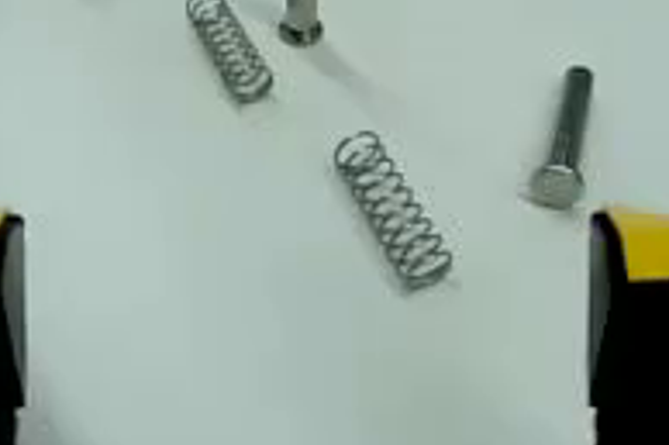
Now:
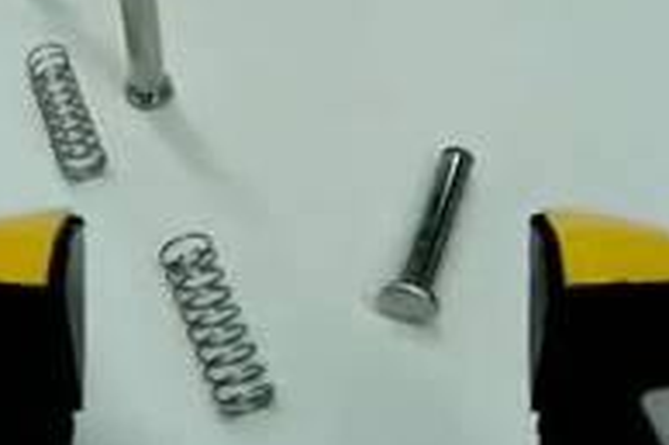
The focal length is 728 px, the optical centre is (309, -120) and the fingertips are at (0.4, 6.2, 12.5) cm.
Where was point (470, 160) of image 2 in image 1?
[590, 78]
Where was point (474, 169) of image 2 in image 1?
[593, 86]
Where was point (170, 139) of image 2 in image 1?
[324, 69]
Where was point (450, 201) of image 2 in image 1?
[580, 106]
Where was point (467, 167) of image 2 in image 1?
[589, 82]
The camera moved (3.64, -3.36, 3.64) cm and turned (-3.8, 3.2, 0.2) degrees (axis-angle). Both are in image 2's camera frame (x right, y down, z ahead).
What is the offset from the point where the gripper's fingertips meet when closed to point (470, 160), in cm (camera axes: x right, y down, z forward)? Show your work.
Same point in image 1: (590, 78)
Lens distortion: noticeable, but triangulation still works here
Without the rotation = (590, 78) rotated by (3.8, -3.2, -0.2) degrees = (541, 23)
Disparity in y = 23 − 160 = -137 px
Pixels from centre = 23 − (-120) = 143 px
Depth = (focal length × move down − pixels from centre × move ahead) / disparity = (728 × (-3.36) − 143 × 3.64) / (-137) = (-2446.08 − 520.52) / (-137) = -2966.6 / (-137) = 21.7 cm
Right of the camera ≈ 5.2 cm
Down from the camera ≈ 9.0 cm
Offset = (right, down, depth) − fingertips = (5.2, 9.0, 21.7) − (0.4, 6.2, 12.5) = (4.8, 2.8, 9.2) cm
Between the fingers? no
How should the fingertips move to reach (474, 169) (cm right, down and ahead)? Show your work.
Same point in image 1: (593, 86)
Lens distortion: noticeable, but triangulation still works here
Without the rotation = (593, 86) rotated by (3.8, -3.2, -0.2) degrees = (544, 30)
Disparity in y = 30 − 169 = -139 px
Pixels from centre = 30 − (-120) = 150 px
Depth = (focal length × move down − pixels from centre × move ahead) / disparity = (728 × (-3.36) − 150 × 3.64) / (-139) = (-2446.08 − 546) / (-139) = -2992.08 / (-139) = 21.5 cm
Right of the camera ≈ 5.3 cm
Down from the camera ≈ 9.3 cm
Offset = (right, down, depth) − fingertips = (5.3, 9.3, 21.5) − (0.4, 6.2, 12.5) = (4.9, 3.1, 9.0) cm
Between the fingers? no
